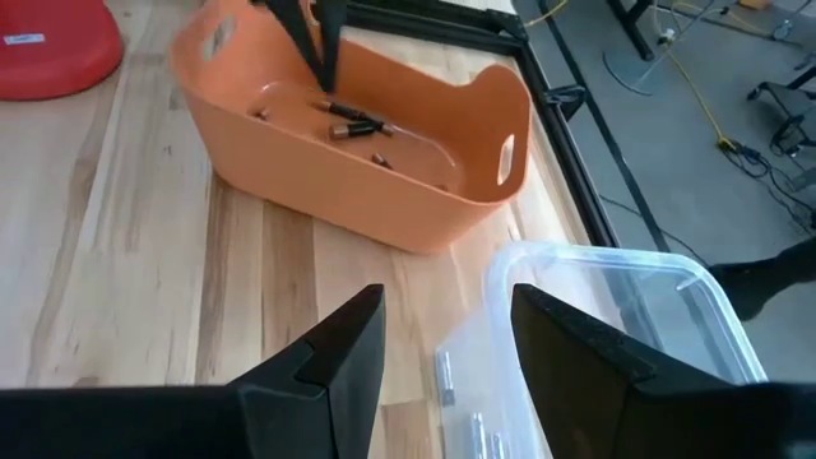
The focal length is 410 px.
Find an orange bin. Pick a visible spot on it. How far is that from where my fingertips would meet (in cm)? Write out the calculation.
Where the fingertips would meet: pixel (456, 301), depth ≈ 10.9 cm
Orange bin: pixel (415, 203), depth ≈ 30.8 cm
Ahead = object depth − fingertip depth = 30.8 − 10.9 = 19.9 cm
Right of the fingertips ≈ -1.1 cm
Down from the fingertips ≈ -3.9 cm
Total distance = √(ahead² + right² + down²) = √(19.9² + (-1.1)² + (-3.9)²) = 20.3 cm
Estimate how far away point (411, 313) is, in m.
0.363
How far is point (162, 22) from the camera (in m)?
0.439
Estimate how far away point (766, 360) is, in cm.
173.3
